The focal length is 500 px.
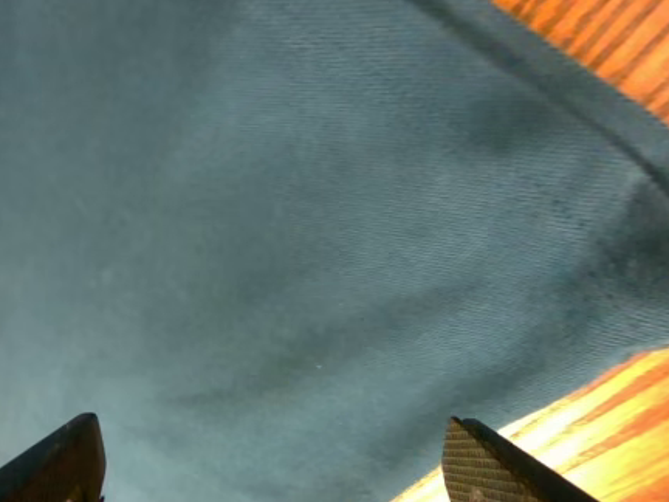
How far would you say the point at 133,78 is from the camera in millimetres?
149

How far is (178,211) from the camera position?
16.4cm

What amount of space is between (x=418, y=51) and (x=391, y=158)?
0.089 ft

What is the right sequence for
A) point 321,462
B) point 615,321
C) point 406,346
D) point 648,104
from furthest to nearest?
point 321,462, point 406,346, point 615,321, point 648,104

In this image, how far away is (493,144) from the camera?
0.420 ft

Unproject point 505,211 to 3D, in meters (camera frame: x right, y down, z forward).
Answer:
(0.043, -0.010, 0.134)

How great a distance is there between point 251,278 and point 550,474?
112 millimetres

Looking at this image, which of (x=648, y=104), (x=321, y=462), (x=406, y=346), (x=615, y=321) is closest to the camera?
(x=648, y=104)

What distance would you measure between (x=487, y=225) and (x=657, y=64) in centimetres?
4.9

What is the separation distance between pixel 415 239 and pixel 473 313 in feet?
0.09

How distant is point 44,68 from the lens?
0.16 m

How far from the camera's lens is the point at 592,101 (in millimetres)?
119

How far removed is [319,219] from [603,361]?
0.09 meters

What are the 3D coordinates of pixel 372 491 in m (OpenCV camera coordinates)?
(0.014, 0.090, 0.189)

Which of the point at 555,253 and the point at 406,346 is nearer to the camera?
the point at 555,253

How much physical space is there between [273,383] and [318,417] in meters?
0.02

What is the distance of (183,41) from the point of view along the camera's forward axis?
5.50 inches

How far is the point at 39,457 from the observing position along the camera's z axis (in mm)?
68

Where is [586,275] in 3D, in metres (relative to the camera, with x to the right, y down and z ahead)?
(0.064, 0.006, 0.134)

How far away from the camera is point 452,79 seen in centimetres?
12.5

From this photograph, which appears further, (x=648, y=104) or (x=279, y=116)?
(x=279, y=116)

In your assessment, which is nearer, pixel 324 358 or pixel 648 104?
pixel 648 104

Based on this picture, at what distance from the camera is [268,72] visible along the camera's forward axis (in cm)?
13.6
